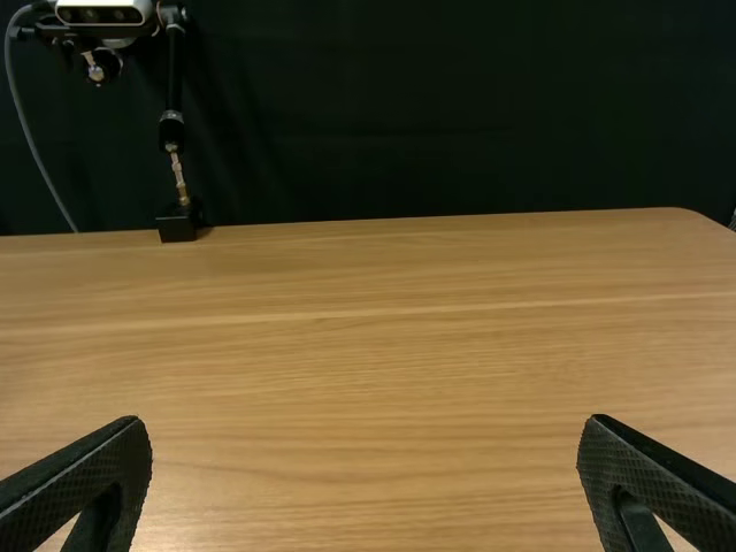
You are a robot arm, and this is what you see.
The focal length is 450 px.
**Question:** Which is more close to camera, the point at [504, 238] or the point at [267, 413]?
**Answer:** the point at [267, 413]

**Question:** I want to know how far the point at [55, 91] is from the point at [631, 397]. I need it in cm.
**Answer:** approx. 78.5 cm

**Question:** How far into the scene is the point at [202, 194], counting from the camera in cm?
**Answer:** approx. 72.4 cm

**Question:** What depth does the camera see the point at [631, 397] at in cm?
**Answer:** approx. 31.9 cm

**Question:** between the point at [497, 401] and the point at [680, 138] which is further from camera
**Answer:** the point at [680, 138]

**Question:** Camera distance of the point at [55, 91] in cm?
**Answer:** approx. 62.8 cm

